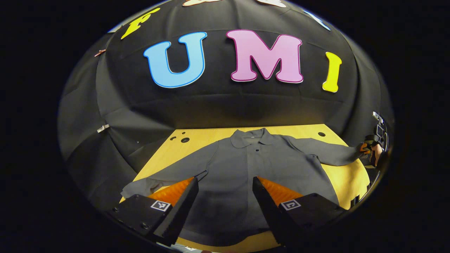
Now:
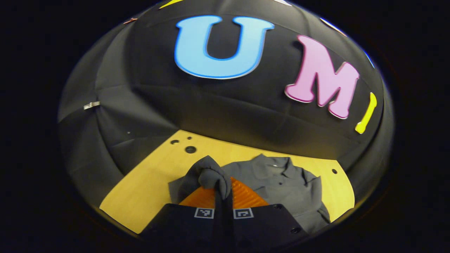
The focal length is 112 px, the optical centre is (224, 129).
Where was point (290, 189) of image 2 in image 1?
[269, 154]
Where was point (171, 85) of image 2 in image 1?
[157, 98]
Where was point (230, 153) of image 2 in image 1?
[215, 135]
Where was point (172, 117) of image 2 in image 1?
[166, 121]
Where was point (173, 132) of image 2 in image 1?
[171, 132]
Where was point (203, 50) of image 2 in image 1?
[168, 69]
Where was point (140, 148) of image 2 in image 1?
[150, 151]
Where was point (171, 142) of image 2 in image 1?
[170, 139]
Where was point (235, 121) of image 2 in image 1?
[208, 110]
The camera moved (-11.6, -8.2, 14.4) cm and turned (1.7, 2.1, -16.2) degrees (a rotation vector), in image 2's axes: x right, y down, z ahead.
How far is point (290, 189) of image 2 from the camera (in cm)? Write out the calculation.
Match in image 1: (269, 154)
Lens distortion: too large to triangulate
Depth ≈ 31.2 cm
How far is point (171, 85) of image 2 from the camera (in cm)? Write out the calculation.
Match in image 1: (157, 98)
Lens distortion: too large to triangulate
Depth ≈ 37.5 cm
